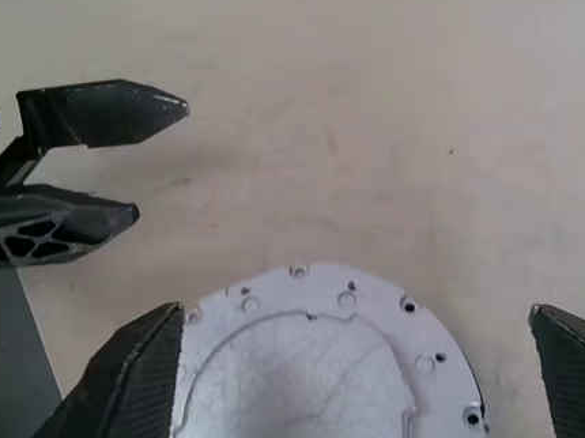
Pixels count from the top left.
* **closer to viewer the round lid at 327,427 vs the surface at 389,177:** the round lid at 327,427
